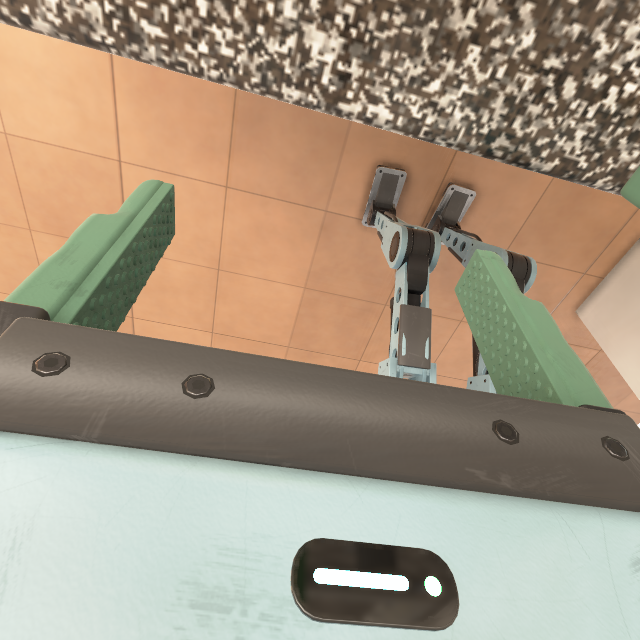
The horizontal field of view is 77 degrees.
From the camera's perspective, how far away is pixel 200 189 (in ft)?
4.11

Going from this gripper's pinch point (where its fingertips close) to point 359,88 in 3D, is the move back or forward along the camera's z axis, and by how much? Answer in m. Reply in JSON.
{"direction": "forward", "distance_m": 0.119}

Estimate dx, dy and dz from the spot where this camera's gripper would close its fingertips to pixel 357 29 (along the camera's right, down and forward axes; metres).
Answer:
(0.021, -0.151, 0.098)

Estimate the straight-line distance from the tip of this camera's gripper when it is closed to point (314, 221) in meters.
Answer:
1.20

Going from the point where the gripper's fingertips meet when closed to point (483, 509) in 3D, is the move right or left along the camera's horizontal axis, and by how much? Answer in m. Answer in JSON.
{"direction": "right", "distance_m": 0.020}

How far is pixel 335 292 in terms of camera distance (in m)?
1.51

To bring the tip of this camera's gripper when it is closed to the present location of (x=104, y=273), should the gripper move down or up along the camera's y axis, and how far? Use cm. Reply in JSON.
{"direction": "down", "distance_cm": 1.9}

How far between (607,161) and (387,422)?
339 millimetres

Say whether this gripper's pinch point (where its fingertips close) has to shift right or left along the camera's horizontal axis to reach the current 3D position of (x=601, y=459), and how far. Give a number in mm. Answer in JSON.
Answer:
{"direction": "right", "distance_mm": 44}

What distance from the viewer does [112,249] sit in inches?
3.99

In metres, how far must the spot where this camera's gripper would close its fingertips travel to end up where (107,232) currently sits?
0.07

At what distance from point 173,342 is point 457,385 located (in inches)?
75.70

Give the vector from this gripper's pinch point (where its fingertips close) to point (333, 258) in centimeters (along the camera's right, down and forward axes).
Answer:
(4.5, -18.8, 125.8)

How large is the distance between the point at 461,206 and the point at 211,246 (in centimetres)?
83.6

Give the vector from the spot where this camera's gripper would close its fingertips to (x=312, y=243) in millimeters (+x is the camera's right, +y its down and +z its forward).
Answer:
(-28, -234, 1220)

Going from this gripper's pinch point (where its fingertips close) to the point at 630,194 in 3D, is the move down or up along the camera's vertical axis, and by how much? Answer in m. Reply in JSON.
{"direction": "up", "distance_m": 0.035}

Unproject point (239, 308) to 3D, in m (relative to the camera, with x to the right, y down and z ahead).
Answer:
(-0.317, -0.045, 1.567)

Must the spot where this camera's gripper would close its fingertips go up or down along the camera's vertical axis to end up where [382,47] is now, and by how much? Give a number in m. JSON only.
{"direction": "up", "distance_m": 0.144}

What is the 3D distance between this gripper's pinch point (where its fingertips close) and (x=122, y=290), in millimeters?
74

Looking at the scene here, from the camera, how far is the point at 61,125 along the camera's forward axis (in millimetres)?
1135
